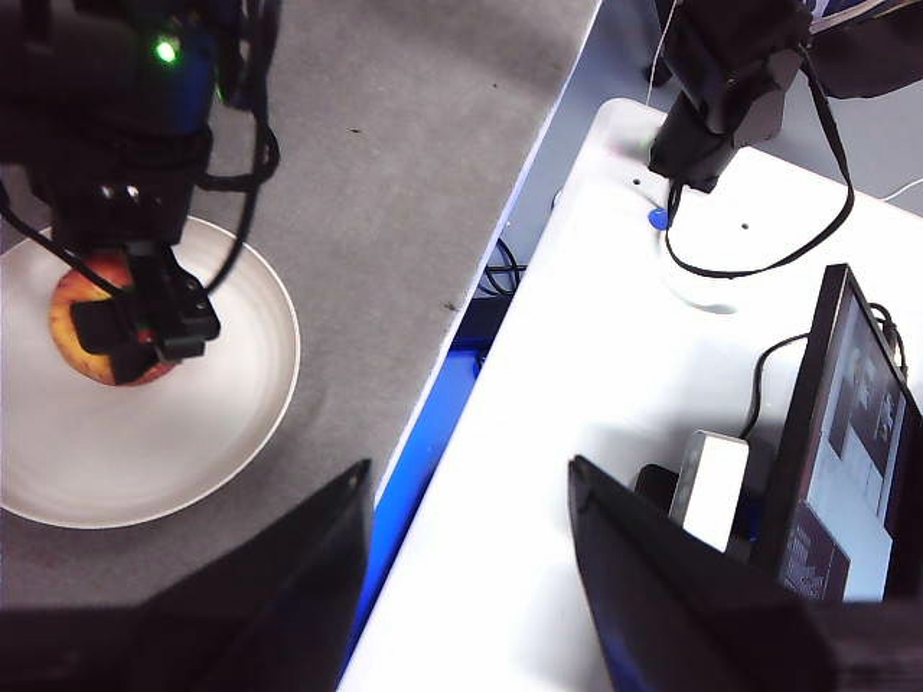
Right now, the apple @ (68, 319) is 310 mm from the gripper tips.
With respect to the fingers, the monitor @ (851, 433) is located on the right.
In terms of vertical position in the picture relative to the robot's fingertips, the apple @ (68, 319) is further up.
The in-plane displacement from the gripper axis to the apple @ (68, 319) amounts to 216 mm left and 38 mm down.
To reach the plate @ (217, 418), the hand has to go left.
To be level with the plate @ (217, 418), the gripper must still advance 243 mm.
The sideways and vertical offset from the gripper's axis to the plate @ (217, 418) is 155 mm left and 109 mm down.
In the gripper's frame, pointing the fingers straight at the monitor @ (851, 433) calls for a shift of 200 mm right and 92 mm down.
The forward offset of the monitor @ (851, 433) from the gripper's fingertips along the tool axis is 194 mm.
